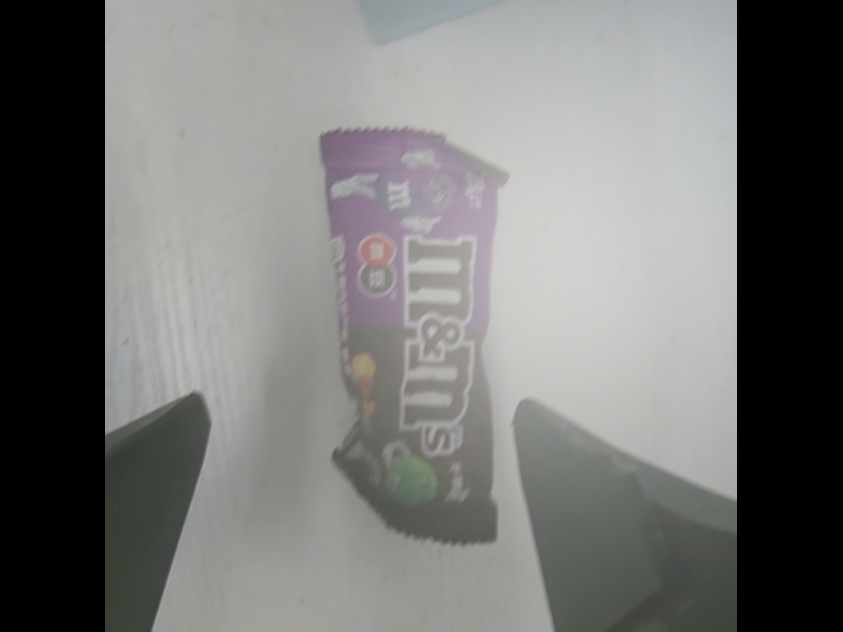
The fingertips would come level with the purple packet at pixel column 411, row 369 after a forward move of 0.8 inches.
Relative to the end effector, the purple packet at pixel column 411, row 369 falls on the right.
